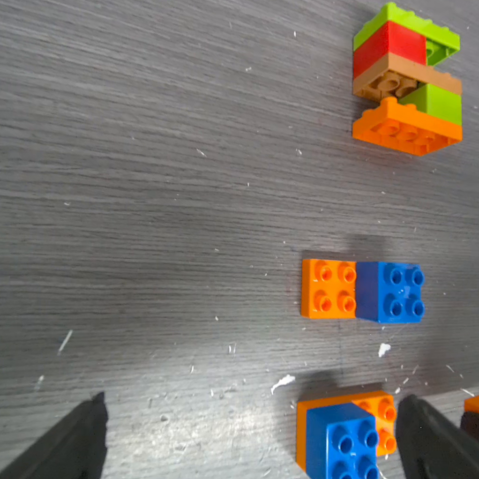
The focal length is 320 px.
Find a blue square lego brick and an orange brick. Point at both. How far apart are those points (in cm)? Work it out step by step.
Blue square lego brick: at (343, 436), depth ≈ 15.0 cm
Orange brick: at (377, 401), depth ≈ 18.9 cm
Difference across the image ≈ 3.2 cm
Depth difference = 18.9 - 15.0 = 3.9 cm
Straight-line distance = √(difference across the image² + depth difference²) = √(3.2² + 3.9²) = 5.0 cm
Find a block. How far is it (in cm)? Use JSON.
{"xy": [327, 276], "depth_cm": 17.9}
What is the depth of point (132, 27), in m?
0.160
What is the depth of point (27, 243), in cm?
13.6
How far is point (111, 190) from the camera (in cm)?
15.1
